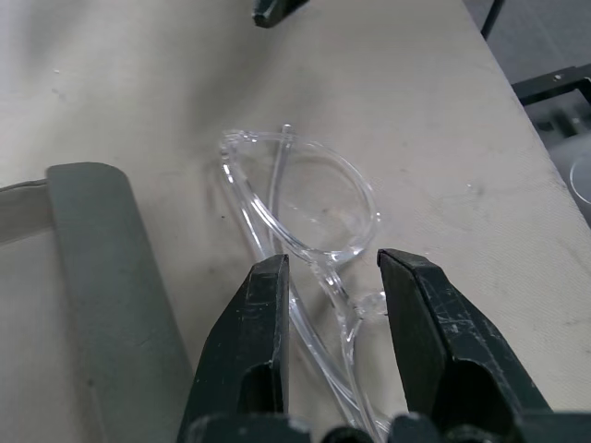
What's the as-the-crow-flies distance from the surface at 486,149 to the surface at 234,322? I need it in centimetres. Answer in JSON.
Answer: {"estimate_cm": 13.1}
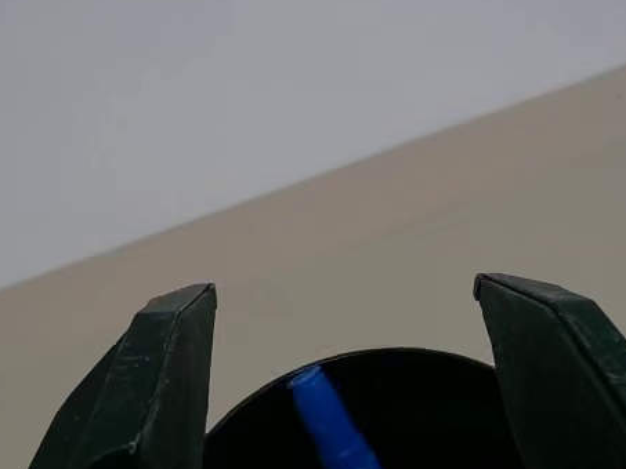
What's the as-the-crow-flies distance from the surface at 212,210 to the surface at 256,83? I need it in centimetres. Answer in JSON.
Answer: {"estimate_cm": 14.4}
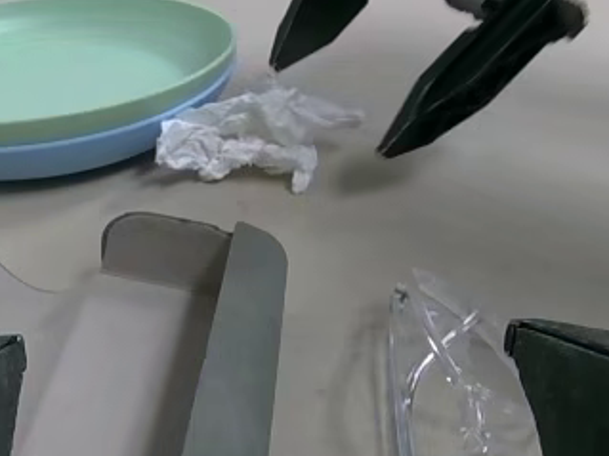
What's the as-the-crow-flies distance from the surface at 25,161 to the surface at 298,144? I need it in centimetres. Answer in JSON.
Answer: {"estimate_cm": 10.4}
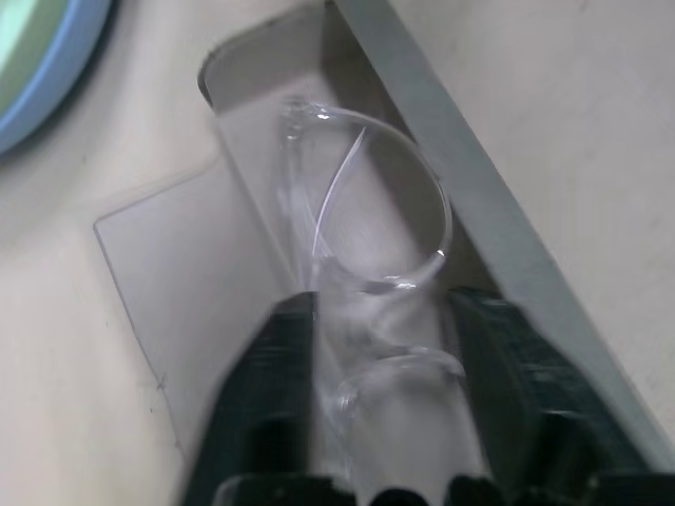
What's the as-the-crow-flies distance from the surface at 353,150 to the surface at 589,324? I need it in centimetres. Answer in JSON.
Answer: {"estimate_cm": 8.2}
